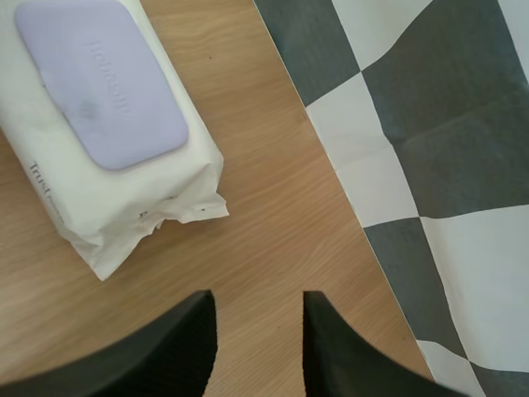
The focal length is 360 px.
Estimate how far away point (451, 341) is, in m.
0.386
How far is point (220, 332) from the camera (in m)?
0.317
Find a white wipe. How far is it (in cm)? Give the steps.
Position in the image: (103, 209)
Endpoints: (13, 149), (171, 65)
Size in pixels = √((171 - 13)² + (149 - 65)²) = 179 px
Actual size ≈ 11.1 cm
Distance from the camera = focal length × actual size / size in pixels = 360 × 11.1 / 179 = 22.3 cm
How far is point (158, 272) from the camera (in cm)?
29.8
